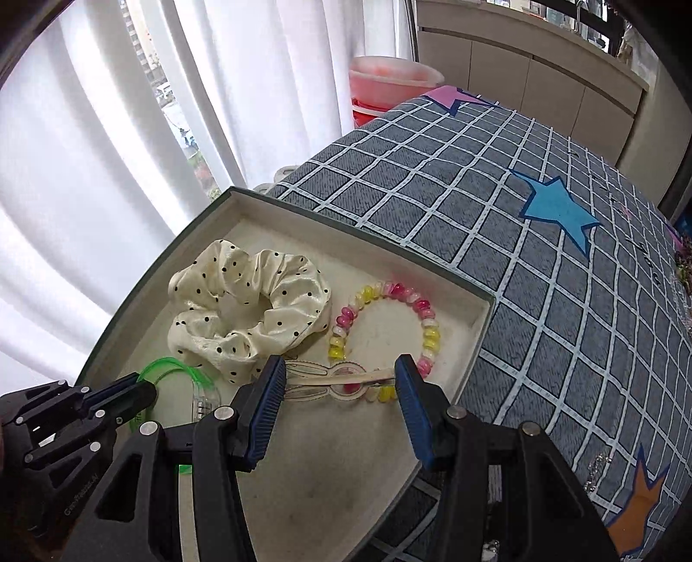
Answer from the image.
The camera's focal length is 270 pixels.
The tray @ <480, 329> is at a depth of 0.123 meters.
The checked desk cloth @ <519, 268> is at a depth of 0.168 meters.
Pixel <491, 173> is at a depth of 0.223 meters.
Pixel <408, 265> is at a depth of 0.152 meters.
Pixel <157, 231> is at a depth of 0.457 meters.
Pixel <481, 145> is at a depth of 0.255 meters.
